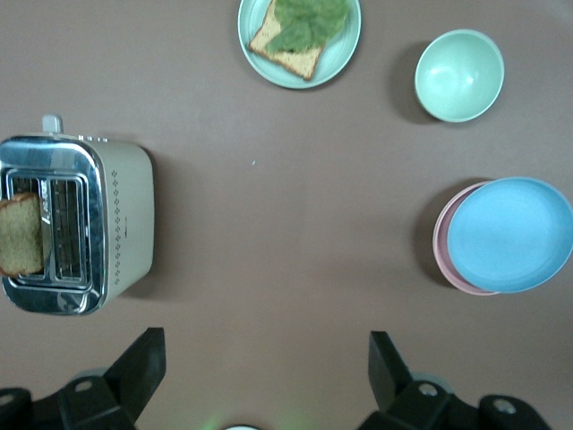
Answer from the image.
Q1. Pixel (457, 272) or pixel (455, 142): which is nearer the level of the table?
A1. Pixel (455, 142) is lower.

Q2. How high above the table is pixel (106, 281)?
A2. Its height is 165 millimetres.

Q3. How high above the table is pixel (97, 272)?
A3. Its height is 170 millimetres.

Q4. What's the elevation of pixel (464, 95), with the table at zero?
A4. Its height is 17 millimetres.

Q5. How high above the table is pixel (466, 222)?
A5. It's 36 millimetres up.

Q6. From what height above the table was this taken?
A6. The camera is at 621 millimetres.

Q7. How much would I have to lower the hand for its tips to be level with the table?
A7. The tips are 469 millimetres up.

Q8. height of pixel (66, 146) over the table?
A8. It's 174 millimetres up.

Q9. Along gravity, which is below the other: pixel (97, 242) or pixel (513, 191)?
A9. It's pixel (513, 191).

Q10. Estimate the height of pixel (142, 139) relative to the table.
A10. It's 0 millimetres up.

